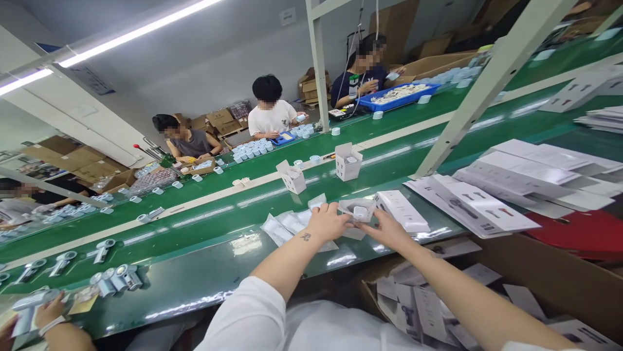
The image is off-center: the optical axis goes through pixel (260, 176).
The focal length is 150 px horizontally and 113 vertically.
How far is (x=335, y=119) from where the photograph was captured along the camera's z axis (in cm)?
124.1

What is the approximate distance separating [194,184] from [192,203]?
0.35m

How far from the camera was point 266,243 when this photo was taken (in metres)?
0.63

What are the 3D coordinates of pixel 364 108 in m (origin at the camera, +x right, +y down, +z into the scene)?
(0.808, -0.702, 1.195)

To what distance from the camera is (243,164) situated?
3.969 feet

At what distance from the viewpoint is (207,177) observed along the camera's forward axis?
1.25m

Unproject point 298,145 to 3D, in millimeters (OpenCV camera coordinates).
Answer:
(327, -367, 1349)

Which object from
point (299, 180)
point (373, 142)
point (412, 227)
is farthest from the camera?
point (373, 142)

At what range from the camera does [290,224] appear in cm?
62.9

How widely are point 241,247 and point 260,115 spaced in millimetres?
1287

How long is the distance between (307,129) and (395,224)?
3.482 feet

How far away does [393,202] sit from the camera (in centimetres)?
56.2

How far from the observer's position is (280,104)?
125.5 centimetres

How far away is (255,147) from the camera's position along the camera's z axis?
4.124ft

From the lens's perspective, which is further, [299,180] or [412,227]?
[299,180]

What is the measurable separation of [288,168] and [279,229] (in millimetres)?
351

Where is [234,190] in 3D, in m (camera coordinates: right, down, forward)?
(-0.171, 0.113, 0.975)

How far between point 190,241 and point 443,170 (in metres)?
1.28

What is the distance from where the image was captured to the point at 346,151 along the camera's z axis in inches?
27.05

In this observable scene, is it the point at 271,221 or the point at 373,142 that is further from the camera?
the point at 373,142

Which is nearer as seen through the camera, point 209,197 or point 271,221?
point 271,221

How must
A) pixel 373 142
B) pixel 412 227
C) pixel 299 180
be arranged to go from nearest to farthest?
pixel 412 227 → pixel 299 180 → pixel 373 142

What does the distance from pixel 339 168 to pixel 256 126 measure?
98.5 centimetres
